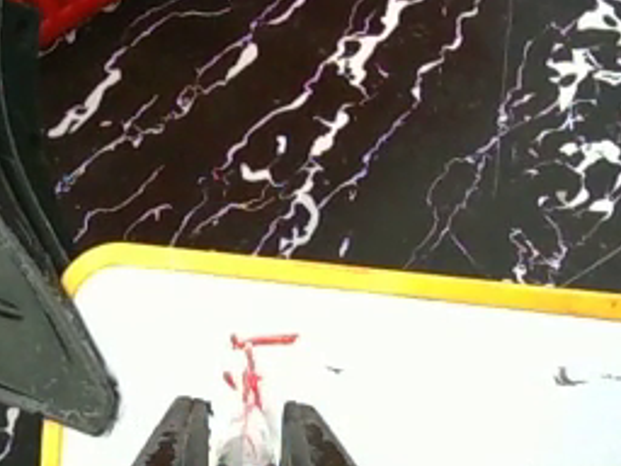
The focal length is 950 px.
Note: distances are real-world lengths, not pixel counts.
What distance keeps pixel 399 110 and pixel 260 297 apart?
0.242 m

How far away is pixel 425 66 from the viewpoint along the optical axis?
468 millimetres

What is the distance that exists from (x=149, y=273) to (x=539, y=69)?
0.907ft

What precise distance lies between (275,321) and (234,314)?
0.42 inches

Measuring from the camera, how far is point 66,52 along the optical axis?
51.8cm

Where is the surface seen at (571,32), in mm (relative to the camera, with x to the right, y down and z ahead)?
(123, -94, 466)

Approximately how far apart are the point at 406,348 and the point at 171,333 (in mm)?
59

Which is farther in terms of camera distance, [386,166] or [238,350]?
[386,166]

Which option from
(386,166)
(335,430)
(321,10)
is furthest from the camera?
(321,10)

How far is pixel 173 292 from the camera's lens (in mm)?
235

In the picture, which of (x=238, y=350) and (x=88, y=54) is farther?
(x=88, y=54)

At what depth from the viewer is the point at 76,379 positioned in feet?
0.774

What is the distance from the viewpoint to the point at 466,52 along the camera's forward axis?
469mm

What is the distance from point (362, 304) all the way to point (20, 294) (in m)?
0.088

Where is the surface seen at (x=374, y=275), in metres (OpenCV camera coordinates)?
(0.015, 0.010, 0.221)

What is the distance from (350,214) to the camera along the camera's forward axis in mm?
421

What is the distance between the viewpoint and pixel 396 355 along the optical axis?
0.218 meters

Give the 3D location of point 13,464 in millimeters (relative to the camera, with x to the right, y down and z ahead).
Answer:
(-120, 93, 371)

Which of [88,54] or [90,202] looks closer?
[90,202]

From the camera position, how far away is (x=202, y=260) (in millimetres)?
234

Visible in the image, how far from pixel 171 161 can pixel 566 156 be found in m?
0.181

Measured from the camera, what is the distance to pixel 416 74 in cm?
46.6

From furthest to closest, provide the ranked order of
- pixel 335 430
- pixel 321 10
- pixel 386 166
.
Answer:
pixel 321 10, pixel 386 166, pixel 335 430
